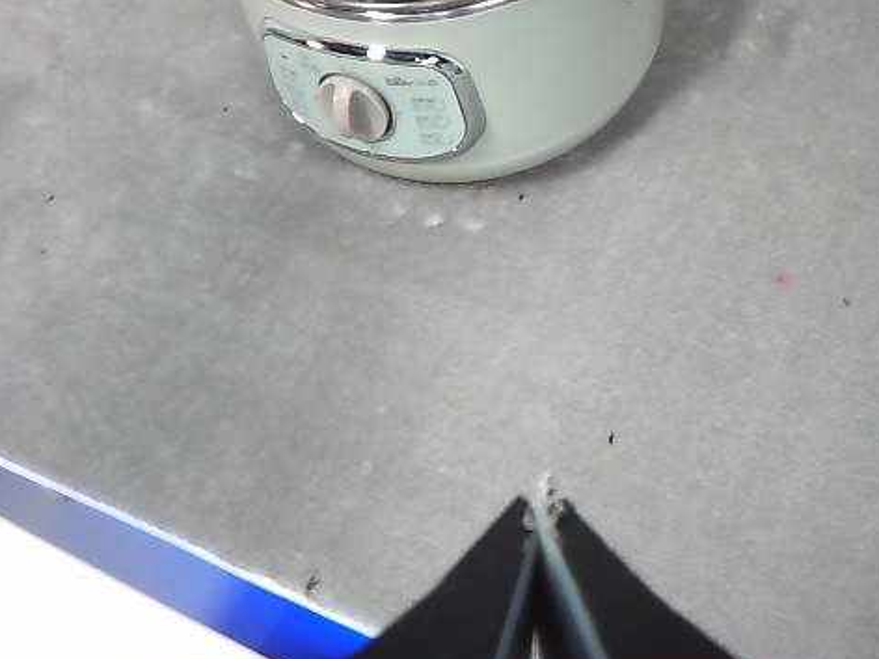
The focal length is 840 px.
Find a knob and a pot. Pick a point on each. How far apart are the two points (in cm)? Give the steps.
Knob: pixel (360, 114), depth ≈ 43.1 cm
Pot: pixel (472, 86), depth ≈ 42.0 cm
Difference in the image plane ≈ 5.9 cm
Depth difference = 43.1 - 42.0 = 1.1 cm
Straight-line distance = sqrt(difference in the image plane^2 + depth difference^2) = sqrt(5.9^2 + 1.1^2) = 6.0 cm
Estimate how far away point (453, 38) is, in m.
0.398
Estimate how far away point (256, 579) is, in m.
0.406
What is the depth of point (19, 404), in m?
0.462
